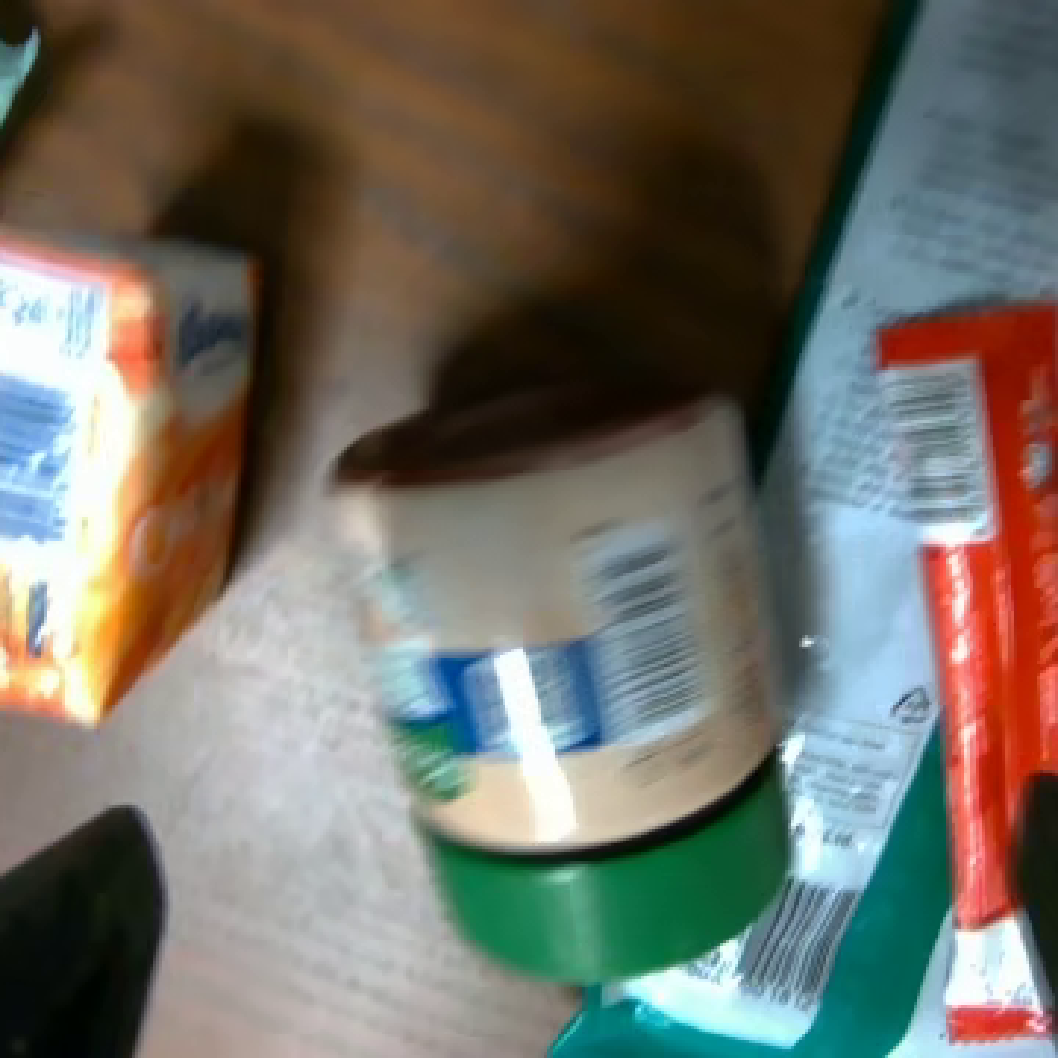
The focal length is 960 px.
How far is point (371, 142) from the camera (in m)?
0.174
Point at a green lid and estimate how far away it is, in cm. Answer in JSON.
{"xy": [606, 915], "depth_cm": 14.2}
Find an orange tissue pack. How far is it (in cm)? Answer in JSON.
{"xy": [116, 318], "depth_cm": 13.2}
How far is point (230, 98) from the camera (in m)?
0.172
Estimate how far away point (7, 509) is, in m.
0.140
